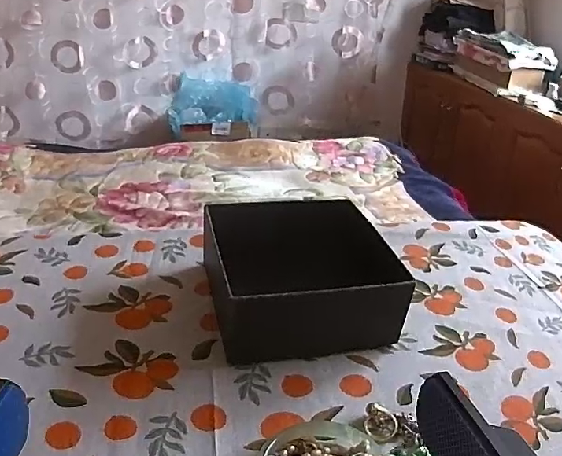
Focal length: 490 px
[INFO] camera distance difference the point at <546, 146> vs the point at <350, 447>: 1.25 m
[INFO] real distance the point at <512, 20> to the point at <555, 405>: 2.14 m
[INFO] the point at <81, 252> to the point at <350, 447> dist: 0.29 m
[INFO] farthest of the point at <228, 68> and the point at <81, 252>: the point at <228, 68>
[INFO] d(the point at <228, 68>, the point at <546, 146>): 1.39 m
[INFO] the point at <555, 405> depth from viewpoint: 0.29 m
